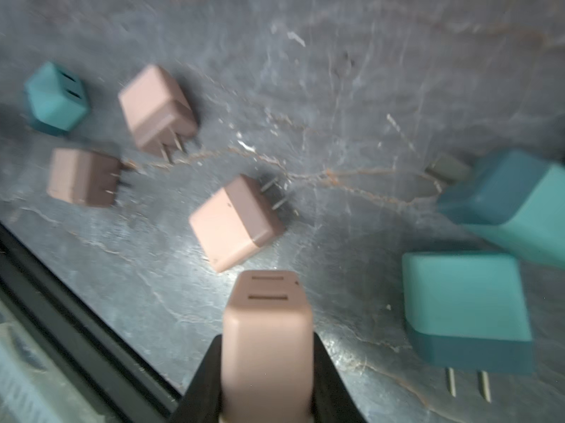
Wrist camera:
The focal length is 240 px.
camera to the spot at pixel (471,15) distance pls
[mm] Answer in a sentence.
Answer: From the viewpoint of this photo, the spot at pixel (471,15) is 136 mm away.
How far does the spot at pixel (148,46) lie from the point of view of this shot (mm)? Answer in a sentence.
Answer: The camera is separated from the spot at pixel (148,46) by 192 mm.
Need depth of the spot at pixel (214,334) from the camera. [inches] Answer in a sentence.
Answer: The camera sees the spot at pixel (214,334) at a depth of 6.5 in.
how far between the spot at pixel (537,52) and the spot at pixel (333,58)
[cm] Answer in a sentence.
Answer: In the real scene, the spot at pixel (537,52) and the spot at pixel (333,58) are separated by 10.0 cm, point to point.
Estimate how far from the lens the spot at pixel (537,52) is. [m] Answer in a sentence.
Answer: From the viewpoint of this photo, the spot at pixel (537,52) is 0.129 m away.
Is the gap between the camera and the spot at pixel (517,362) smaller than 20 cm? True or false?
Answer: true
